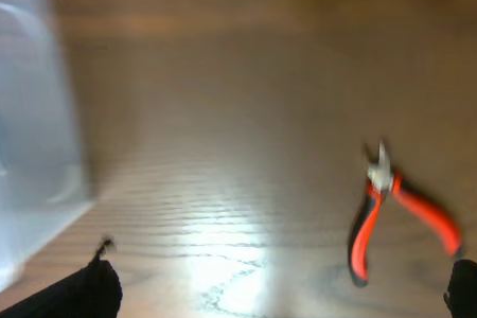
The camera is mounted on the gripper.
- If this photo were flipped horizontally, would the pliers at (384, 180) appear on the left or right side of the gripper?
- left
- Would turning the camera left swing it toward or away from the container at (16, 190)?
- toward
